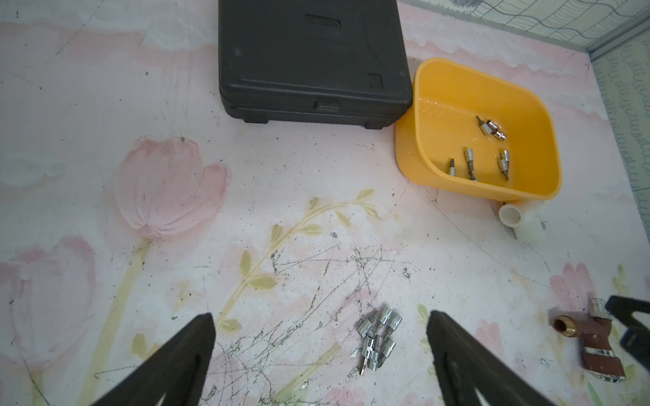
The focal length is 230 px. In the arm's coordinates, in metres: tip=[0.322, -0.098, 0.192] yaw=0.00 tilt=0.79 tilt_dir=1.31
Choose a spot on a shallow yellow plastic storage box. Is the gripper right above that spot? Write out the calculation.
Shallow yellow plastic storage box: at (457, 93)
Spot straight below the gripper: (282, 290)
Error right in the picture: about 0.256 m
Error up in the picture: about 0.267 m
Picture right, in the arm's axes = (cos(yaw), sin(yaw)) = (cos(0.00), sin(0.00)) = (1.000, 0.000)
Picture up, in the arm's axes = (-sin(yaw), cos(yaw)) = (0.000, 1.000)
Move = error right * picture right + error up * picture up = 0.256 * (1.000, 0.000) + 0.267 * (0.000, 1.000) = (0.256, 0.267) m
Target = tip + move = (0.322, -0.098) + (0.256, 0.267) = (0.578, 0.169) m
Distance to move = sqrt(0.256^2 + 0.267^2) = 0.370 m
Lined up (within 0.02 m)? 0.370 >= 0.02, so no
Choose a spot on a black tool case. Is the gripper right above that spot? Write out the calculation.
Black tool case: at (312, 58)
Spot straight below the gripper: (282, 290)
Error right in the picture: about 0.016 m
Error up in the picture: about 0.232 m
Picture right, in the arm's axes = (cos(yaw), sin(yaw)) = (cos(0.00), sin(0.00)) = (1.000, 0.000)
Picture up, in the arm's axes = (-sin(yaw), cos(yaw)) = (0.000, 1.000)
Move = error right * picture right + error up * picture up = 0.016 * (1.000, 0.000) + 0.232 * (0.000, 1.000) = (0.016, 0.232) m
Target = tip + move = (0.322, -0.098) + (0.016, 0.232) = (0.338, 0.134) m
Distance to move = sqrt(0.016^2 + 0.232^2) = 0.233 m
Lined up (within 0.02 m)? 0.233 >= 0.02, so no
